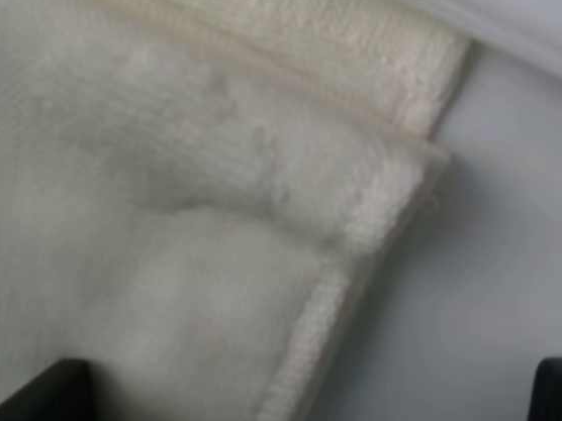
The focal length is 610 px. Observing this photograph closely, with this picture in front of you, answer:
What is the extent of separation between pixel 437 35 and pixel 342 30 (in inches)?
0.66

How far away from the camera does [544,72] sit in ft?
0.357

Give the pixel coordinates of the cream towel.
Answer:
[167,232]

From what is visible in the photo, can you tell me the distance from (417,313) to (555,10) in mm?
60

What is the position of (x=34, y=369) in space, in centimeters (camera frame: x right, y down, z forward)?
(-5.0, 3.2, 12.7)

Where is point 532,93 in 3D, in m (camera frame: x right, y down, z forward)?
(0.044, -0.021, 0.109)

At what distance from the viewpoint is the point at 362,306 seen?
12.3 centimetres

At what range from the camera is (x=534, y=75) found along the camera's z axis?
0.109 meters

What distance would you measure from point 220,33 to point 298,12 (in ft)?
0.048

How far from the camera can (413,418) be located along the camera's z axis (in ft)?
0.421

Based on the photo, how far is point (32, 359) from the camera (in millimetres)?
126

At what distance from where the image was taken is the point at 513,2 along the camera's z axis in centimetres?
10.7

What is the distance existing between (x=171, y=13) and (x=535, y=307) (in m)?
0.088

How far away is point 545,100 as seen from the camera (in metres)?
0.110

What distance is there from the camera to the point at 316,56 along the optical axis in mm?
112
